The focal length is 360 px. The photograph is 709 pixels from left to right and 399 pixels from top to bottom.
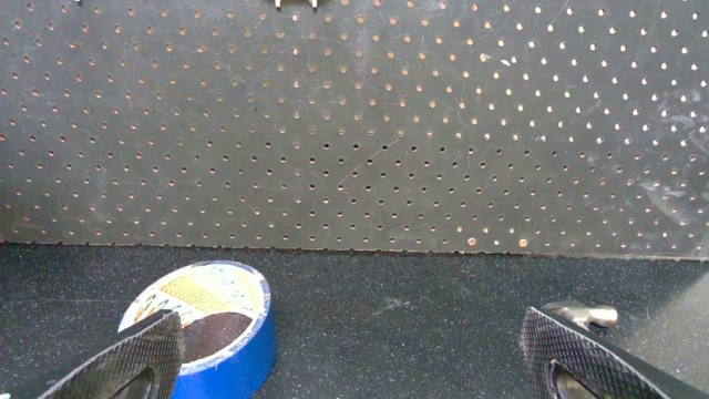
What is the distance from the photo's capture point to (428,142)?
317 millimetres

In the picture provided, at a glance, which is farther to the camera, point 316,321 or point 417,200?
point 417,200

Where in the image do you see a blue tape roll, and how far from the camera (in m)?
(205, 323), 0.278 m

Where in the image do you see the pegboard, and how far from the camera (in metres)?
(366,145), 0.318 metres

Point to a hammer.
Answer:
(584, 316)

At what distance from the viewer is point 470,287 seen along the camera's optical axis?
319 millimetres

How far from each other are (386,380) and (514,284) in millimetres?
155

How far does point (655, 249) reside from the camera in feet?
1.167

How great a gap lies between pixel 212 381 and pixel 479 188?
0.853ft

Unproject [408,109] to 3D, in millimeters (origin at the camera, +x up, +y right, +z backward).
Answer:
(79, 47, -306)

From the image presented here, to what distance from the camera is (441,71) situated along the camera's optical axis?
296 millimetres

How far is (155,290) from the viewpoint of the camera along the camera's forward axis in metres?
0.246

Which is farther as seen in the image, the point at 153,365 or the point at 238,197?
the point at 238,197

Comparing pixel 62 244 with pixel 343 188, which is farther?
pixel 62 244

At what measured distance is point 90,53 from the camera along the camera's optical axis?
292 mm

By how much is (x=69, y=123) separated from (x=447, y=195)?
1.114 ft

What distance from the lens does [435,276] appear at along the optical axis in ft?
1.084

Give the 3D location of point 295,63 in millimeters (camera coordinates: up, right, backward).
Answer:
(113, -46, -294)

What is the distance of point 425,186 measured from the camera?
1.087 ft

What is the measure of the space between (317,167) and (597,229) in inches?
10.84
